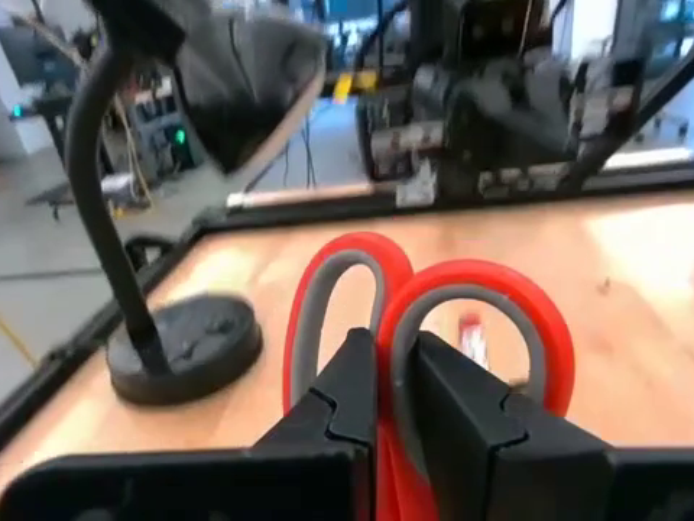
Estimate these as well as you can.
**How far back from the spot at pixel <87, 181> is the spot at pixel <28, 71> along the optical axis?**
Approximately 3.363 metres

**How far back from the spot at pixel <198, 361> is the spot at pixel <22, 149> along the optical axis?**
Approximately 5.032 metres

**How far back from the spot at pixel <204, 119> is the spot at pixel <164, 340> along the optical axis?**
Approximately 0.075 metres

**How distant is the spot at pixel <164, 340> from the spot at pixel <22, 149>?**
Approximately 6.299 metres

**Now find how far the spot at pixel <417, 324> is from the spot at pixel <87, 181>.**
Approximately 0.329 metres

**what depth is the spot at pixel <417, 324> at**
Approximately 0.096 metres

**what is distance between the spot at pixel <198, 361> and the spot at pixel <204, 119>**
Approximately 0.176 metres

